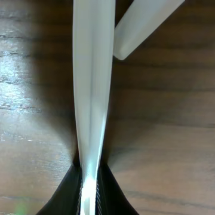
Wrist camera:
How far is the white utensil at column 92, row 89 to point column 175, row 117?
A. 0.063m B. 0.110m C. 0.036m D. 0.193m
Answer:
C. 0.036m
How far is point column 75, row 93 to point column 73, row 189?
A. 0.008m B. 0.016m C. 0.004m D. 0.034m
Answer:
D. 0.034m
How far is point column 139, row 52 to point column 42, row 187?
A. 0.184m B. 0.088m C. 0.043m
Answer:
B. 0.088m
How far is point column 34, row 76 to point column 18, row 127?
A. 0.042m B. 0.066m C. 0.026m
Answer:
C. 0.026m
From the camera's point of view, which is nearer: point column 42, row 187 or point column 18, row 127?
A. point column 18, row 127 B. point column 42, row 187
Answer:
A. point column 18, row 127
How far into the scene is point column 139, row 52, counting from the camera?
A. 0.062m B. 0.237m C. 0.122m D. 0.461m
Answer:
A. 0.062m
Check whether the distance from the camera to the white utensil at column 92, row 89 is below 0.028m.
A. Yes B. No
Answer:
B. No
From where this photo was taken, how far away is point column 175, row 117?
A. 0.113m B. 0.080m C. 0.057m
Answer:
B. 0.080m
